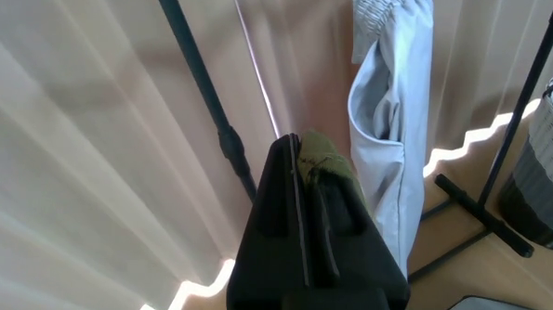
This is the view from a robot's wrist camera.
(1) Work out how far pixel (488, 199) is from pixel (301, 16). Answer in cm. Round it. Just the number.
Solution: 100
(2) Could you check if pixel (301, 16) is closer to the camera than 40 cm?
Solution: no
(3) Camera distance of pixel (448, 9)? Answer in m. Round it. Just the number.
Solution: 0.73
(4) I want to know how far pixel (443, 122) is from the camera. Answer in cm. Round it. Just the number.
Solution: 101
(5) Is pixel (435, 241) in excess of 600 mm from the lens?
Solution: yes
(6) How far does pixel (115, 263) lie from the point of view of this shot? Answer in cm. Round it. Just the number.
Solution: 79
